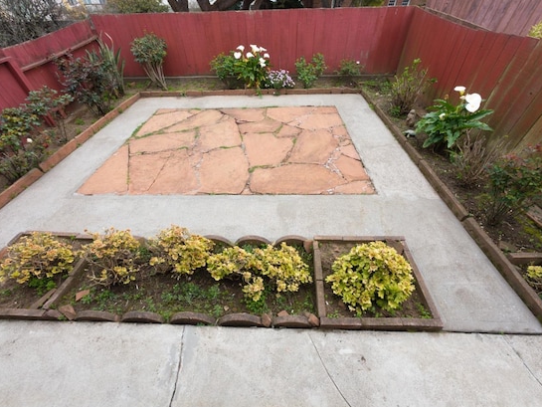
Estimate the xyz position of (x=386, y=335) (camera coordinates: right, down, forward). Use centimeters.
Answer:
(78, 89, 177)

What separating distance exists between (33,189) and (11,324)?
1.88 metres

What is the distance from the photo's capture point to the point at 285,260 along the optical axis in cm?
190

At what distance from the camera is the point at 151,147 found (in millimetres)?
3734

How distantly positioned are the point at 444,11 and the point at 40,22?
8.15 meters

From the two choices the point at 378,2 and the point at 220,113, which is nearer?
the point at 220,113

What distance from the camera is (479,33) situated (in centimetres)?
327

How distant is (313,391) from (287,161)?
8.15ft

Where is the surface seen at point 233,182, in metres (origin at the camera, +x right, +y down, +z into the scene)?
(-0.46, -0.25, 3.06)

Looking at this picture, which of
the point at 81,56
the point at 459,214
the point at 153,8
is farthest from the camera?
the point at 153,8

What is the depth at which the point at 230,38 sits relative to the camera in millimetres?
5436

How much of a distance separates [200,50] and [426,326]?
20.5 feet

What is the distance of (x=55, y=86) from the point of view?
4314 mm

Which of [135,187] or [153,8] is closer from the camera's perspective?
[135,187]

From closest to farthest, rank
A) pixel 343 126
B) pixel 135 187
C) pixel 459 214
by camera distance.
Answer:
pixel 459 214 < pixel 135 187 < pixel 343 126

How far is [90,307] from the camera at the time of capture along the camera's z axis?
6.17ft

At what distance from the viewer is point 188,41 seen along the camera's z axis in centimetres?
546

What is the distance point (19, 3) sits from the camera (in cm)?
466

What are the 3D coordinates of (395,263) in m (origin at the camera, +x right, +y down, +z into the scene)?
(0.86, 0.41, 1.82)

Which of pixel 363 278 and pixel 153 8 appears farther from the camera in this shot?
pixel 153 8

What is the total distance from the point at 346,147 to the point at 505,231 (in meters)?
1.94

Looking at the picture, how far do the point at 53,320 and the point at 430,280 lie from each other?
2867 millimetres

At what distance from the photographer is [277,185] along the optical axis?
2998 millimetres
